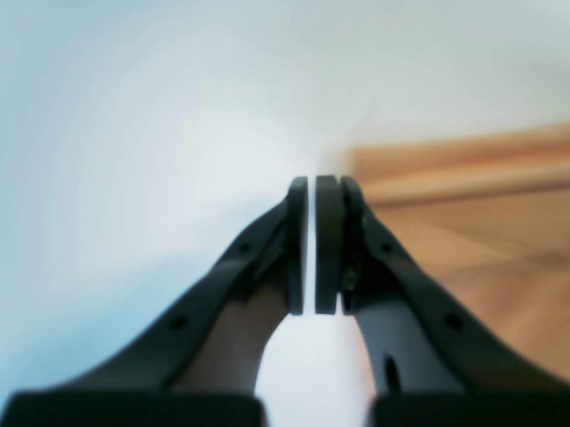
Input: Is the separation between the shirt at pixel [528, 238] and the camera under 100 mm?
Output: No.
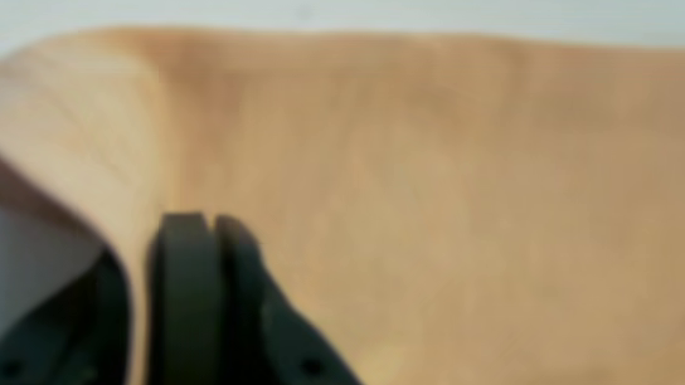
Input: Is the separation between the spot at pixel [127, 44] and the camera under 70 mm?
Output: No.
